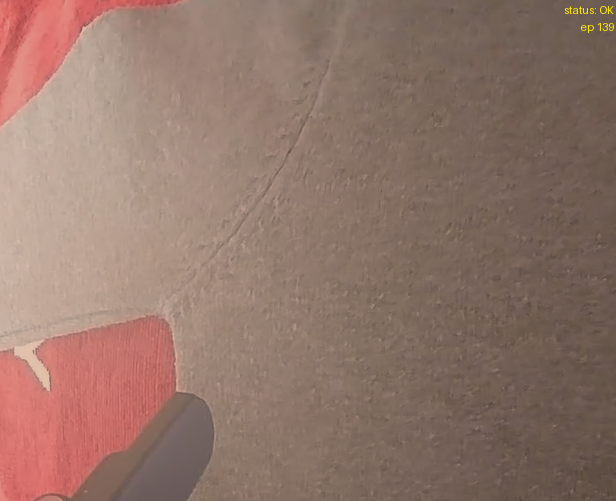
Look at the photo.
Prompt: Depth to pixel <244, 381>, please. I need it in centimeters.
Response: Its depth is about 18.8 centimeters.

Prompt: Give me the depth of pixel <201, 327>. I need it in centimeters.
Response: Somewhere near 19.6 centimeters.

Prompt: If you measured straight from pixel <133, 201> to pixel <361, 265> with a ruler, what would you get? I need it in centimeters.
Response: I'd say 10.0 centimeters.

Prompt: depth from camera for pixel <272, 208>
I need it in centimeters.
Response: It's about 19.6 centimeters away.

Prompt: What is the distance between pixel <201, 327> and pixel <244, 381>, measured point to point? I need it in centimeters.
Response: It comes to 2.7 centimeters.

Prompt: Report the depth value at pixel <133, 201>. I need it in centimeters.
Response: It's roughly 21.1 centimeters from the lens.

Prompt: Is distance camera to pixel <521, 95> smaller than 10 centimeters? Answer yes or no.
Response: No.

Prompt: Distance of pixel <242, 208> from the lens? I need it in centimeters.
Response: Estimated at 20.0 centimeters.

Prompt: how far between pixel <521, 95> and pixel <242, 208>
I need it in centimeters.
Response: Around 11.4 centimeters.

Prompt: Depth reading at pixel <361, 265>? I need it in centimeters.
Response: 18.4 centimeters from the camera.

